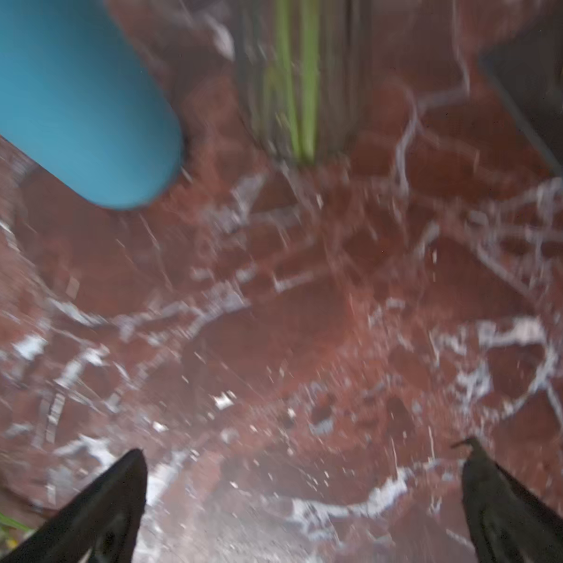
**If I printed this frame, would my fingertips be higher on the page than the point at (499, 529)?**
Yes.

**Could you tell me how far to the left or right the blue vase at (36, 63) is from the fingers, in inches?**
Left by 4.8 inches.

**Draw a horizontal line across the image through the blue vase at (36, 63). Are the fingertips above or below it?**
Below.

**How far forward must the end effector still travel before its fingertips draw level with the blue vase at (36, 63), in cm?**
10.7 centimeters.

